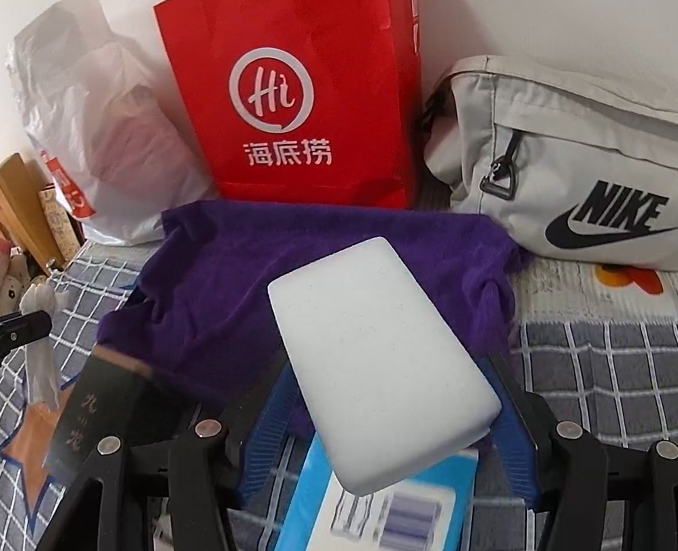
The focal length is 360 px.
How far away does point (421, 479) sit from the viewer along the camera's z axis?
154 millimetres

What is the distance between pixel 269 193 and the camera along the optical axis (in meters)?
0.380

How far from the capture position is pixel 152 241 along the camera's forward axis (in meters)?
0.412

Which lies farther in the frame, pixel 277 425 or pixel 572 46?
pixel 572 46

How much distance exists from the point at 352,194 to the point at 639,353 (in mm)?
307

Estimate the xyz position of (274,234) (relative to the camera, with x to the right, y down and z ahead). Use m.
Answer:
(-0.068, -0.042, 0.374)

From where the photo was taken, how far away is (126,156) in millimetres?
329

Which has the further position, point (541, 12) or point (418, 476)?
point (541, 12)

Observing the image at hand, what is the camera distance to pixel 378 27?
0.222 meters

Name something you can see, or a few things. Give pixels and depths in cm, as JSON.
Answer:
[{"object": "white sponge", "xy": [382, 360], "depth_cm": 9.9}, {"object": "purple towel", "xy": [251, 266], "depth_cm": 35.6}, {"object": "whole grey Nike bag", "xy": [591, 174], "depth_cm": 23.2}]

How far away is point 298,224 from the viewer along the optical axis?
36.5 cm

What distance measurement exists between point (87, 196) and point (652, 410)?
1.929 feet

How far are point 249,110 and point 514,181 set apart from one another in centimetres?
24.8

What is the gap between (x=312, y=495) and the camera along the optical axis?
0.158 m

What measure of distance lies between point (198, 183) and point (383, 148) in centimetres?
23.9

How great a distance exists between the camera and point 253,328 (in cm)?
30.4

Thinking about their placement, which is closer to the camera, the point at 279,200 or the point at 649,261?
the point at 649,261

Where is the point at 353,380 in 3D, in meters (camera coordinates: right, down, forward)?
(0.004, 0.029, 0.098)
